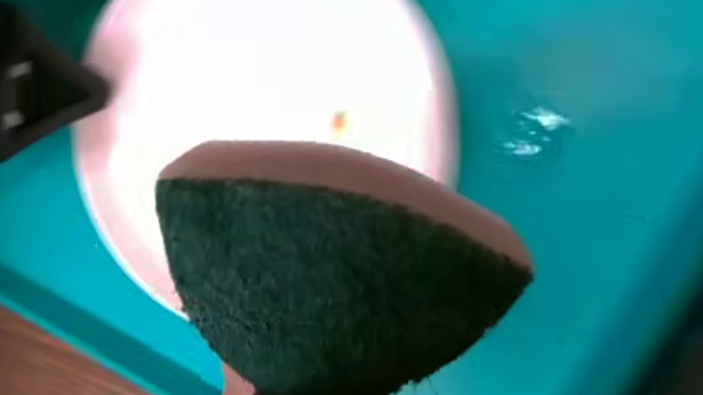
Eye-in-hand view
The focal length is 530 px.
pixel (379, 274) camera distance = 7.2 centimeters.
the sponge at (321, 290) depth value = 7.2 centimeters.
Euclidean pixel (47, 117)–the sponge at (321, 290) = 20.8 centimeters.
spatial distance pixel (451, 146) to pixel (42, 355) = 28.4 centimeters.
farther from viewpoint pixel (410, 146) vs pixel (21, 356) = Pixel (21, 356).
